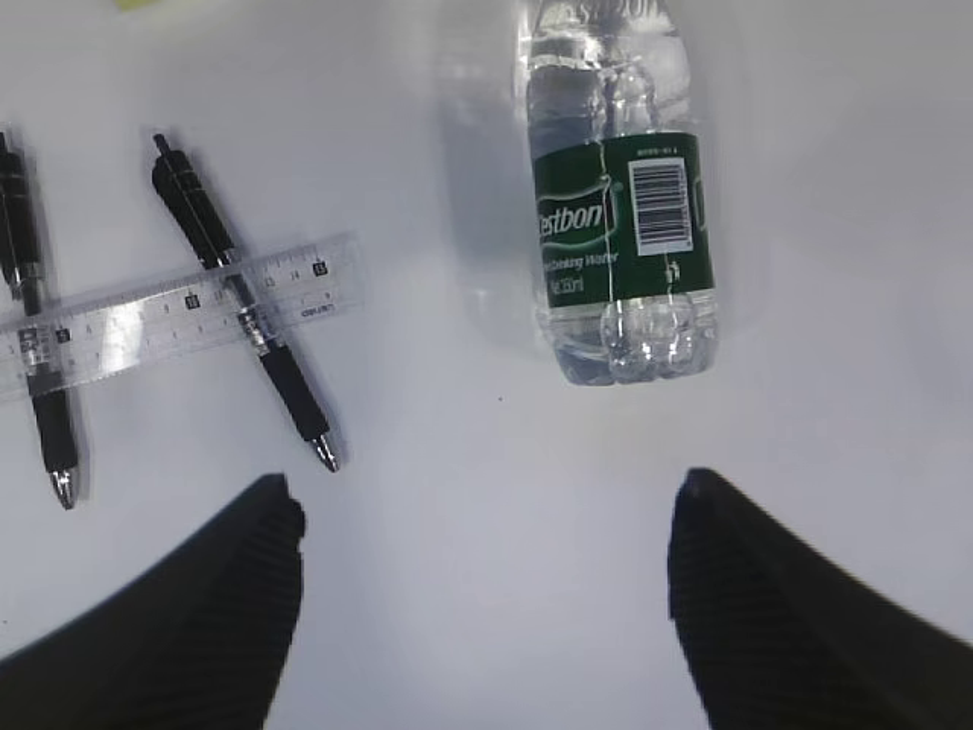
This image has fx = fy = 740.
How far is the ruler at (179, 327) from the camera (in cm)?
28.6
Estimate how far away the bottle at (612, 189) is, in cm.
25.3
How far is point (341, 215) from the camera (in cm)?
29.9
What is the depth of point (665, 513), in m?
0.31
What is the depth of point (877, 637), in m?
0.07
